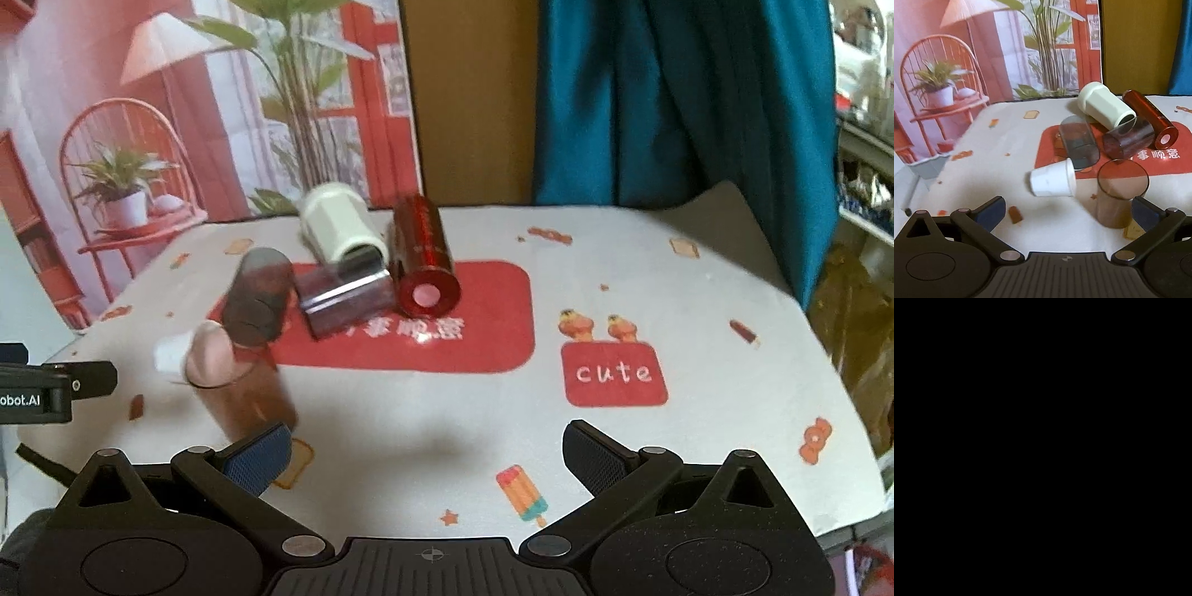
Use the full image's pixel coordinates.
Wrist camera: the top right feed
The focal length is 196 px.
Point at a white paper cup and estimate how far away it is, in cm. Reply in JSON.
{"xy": [1052, 180], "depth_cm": 29.1}
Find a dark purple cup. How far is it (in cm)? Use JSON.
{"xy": [1128, 139], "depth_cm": 33.6}
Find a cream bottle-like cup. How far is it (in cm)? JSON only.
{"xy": [1105, 106], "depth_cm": 40.4}
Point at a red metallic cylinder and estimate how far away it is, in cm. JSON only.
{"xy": [1152, 119], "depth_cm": 37.6}
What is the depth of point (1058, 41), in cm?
62.3
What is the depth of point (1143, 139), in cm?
34.6
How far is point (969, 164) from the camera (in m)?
0.402
